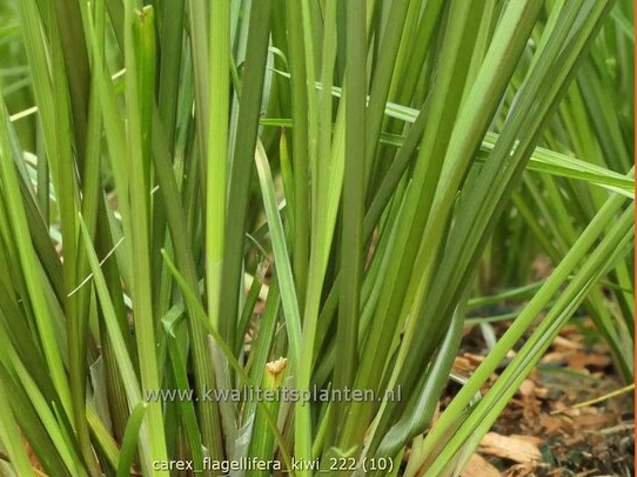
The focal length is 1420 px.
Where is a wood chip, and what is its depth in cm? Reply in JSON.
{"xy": [511, 447], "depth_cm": 48.0}
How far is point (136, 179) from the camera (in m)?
0.337
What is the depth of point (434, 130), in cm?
33.4
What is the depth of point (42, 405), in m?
0.368
